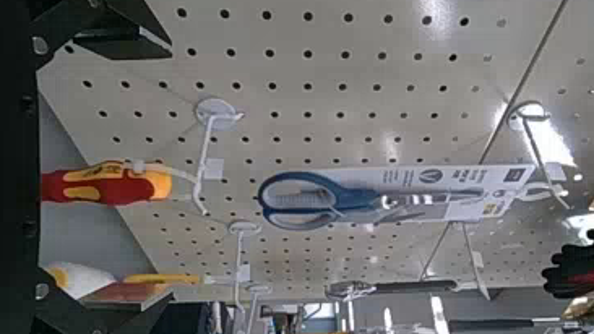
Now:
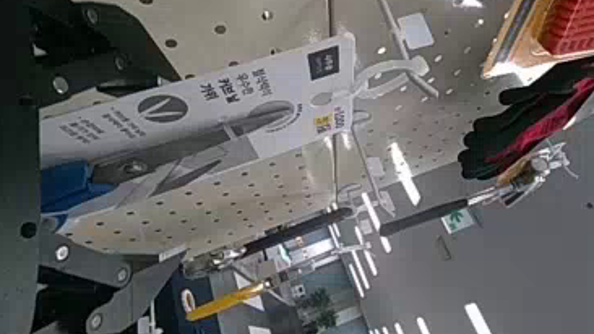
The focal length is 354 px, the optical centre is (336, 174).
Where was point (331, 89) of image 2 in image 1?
[507, 189]
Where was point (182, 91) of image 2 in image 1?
[446, 170]
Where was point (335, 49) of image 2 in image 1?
[523, 169]
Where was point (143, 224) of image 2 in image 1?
[285, 251]
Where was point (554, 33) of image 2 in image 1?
out of view
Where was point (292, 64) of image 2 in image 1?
[501, 171]
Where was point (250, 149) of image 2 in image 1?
[443, 211]
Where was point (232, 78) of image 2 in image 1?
[471, 170]
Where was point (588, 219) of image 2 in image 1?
out of view
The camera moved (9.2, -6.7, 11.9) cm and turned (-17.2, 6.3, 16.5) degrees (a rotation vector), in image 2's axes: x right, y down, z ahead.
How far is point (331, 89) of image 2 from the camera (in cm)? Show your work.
Same point in image 1: (507, 189)
Lens distortion: small
Corrected for the turn = (507, 189) rotated by (17.2, -6.3, -16.5) degrees = (451, 39)
Parallax in x = 451 - 331 = 120 px
Pixels from centre = 451 - 336 = 115 px
Depth = (focal length · move right - pixels from centre · move ahead) / parallax = (354 · 9.2 - 115 · 11.9) / 120 = (3256.8 - 1368.5) / 120 = 1888.3 / 120 = 15.7 cm
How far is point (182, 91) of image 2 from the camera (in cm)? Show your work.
Same point in image 1: (446, 170)
Lens distortion: small
Corrected for the turn = (446, 170) rotated by (17.2, -6.3, -16.5) degrees = (389, 36)
Parallax in x = 389 - 182 = 207 px
Pixels from centre = 389 - 336 = 53 px
Depth = (focal length · move right - pixels from centre · move ahead) / parallax = (354 · 9.2 - 53 · 11.9) / 207 = (3256.8 - 630.7) / 207 = 2626.1 / 207 = 12.7 cm
